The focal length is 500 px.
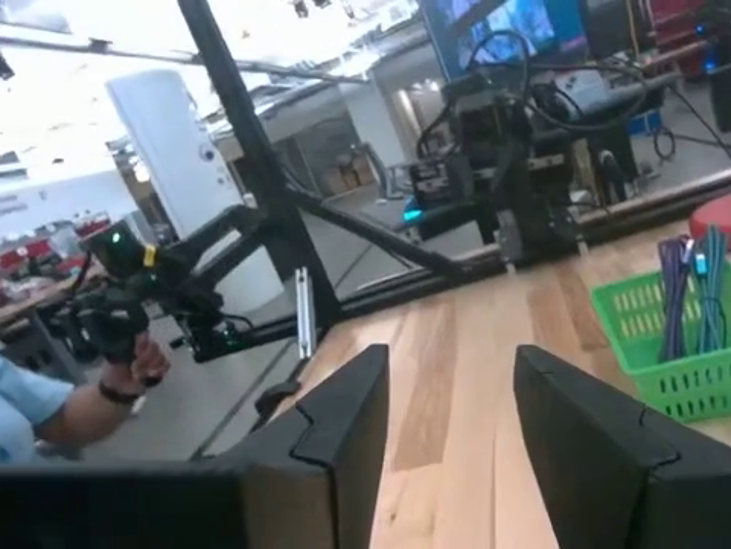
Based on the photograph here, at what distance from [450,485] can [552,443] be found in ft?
1.029

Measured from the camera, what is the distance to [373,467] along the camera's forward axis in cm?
8.4

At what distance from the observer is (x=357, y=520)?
72 millimetres

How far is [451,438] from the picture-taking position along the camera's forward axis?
0.419m

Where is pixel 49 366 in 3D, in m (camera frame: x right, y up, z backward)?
(-2.101, -0.616, -3.444)

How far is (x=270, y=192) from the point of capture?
31.16 inches

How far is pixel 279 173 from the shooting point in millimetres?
789

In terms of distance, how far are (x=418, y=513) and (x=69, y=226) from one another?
4.576 m

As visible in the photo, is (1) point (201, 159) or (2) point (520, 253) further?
(1) point (201, 159)

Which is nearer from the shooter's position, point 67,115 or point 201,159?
point 201,159

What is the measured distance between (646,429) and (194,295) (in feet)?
2.945

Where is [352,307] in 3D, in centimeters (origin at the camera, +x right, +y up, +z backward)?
(-2.0, -5.5, -84.0)

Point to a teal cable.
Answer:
(711,290)

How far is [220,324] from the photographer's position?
93.2cm

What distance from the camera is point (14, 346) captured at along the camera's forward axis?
3.366m

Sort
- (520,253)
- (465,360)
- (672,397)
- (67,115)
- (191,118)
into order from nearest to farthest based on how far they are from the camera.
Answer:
1. (672,397)
2. (465,360)
3. (520,253)
4. (191,118)
5. (67,115)

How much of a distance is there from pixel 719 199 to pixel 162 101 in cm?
369.0

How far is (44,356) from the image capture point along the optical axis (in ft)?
11.284
